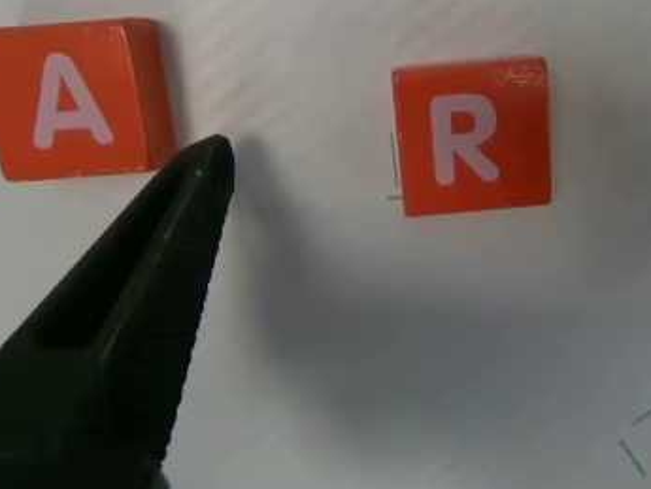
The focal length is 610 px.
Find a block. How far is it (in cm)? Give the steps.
Pixel: (70, 74)
Opposite edges: (68, 24), (80, 174)
Apparent span = sqrt((80 - 68)**2 + (174 - 24)**2) = 150 px
Actual span ~ 2.8 cm
Depth = focal length * actual span / apparent span = 610 * 2.8 / 150 = 11.4 cm
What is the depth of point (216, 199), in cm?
11.5
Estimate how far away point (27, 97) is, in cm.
11.4
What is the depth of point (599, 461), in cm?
15.4
